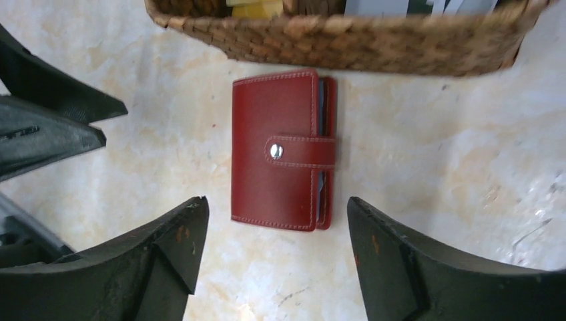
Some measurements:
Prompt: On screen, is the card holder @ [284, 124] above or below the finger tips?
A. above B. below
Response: A

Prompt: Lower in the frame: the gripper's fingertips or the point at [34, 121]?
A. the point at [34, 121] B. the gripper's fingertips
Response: B

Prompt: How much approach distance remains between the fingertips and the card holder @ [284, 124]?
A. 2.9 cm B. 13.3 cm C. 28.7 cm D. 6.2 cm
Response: D

